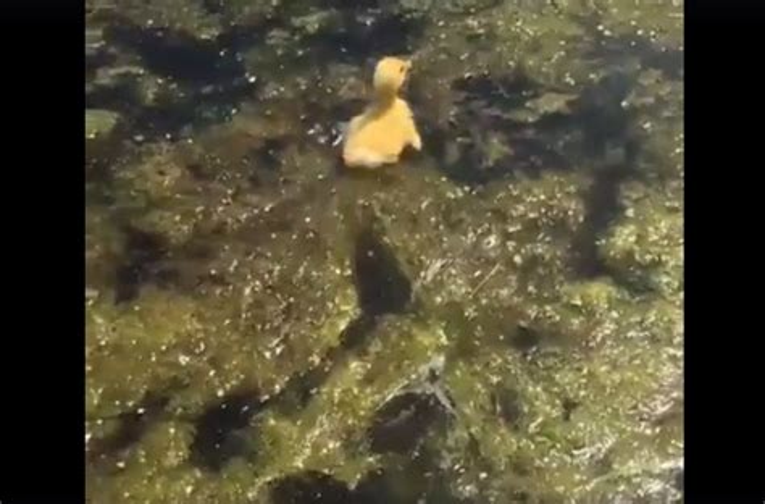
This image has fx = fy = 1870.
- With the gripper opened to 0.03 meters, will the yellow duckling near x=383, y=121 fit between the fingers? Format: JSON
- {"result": false}
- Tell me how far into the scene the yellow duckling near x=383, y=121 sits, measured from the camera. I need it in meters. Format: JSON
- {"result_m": 2.157}
